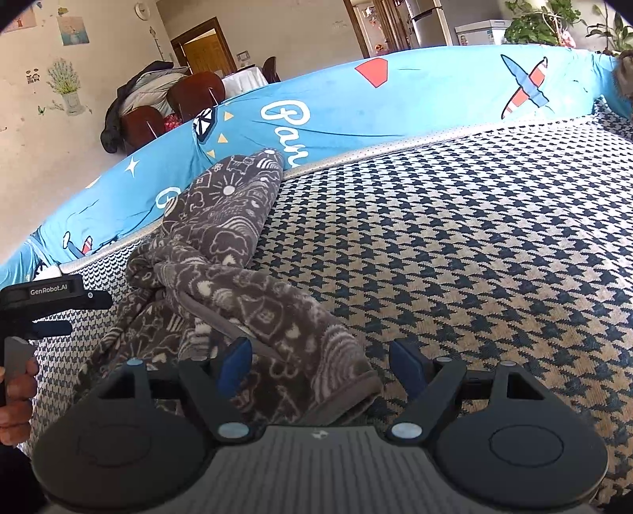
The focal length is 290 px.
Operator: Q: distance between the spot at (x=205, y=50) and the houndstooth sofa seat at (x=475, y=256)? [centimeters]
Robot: Best guess: 476.5 cm.
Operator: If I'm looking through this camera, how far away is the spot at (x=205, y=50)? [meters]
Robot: I'd say 3.160 m.
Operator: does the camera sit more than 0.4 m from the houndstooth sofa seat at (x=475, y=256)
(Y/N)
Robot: N.
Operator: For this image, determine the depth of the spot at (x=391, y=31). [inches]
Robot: 133.6 in.
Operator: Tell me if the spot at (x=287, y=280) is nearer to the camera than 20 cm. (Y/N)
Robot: N.
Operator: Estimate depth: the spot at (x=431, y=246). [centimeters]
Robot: It's 25.8 cm away.
